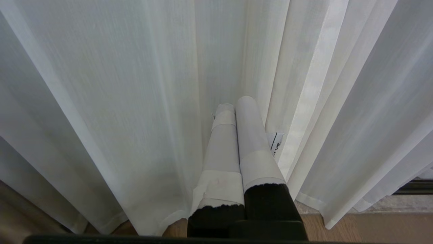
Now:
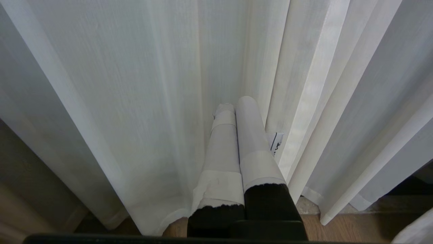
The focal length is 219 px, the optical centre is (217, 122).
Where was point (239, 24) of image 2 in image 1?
[237, 25]
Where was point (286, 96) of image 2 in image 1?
[285, 98]
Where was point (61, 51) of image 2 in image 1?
[56, 52]
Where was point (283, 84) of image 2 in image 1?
[282, 85]
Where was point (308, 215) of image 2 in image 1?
[307, 214]
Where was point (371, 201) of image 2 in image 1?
[372, 202]
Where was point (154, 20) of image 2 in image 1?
[151, 21]
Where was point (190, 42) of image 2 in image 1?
[188, 43]
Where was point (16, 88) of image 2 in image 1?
[11, 90]
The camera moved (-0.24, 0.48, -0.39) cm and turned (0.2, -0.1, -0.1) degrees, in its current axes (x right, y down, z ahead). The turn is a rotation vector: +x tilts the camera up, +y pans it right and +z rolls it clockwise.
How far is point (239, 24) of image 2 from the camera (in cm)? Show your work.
In image 1: (237, 25)
Lens distortion: small
With the camera's turn undone = (237, 25) rotated by (-0.2, 0.1, 0.1) degrees = (238, 26)
Disparity in y = 26 - 24 = 2 px, too small to triangulate
Estimated depth ~ 35.7 cm
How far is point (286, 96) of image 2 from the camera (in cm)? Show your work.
In image 1: (285, 98)
Lens distortion: small
With the camera's turn undone = (285, 98) rotated by (-0.2, 0.1, 0.1) degrees = (285, 99)
Disparity in y = 99 - 96 = 3 px, too small to triangulate
Estimated depth ~ 38.7 cm
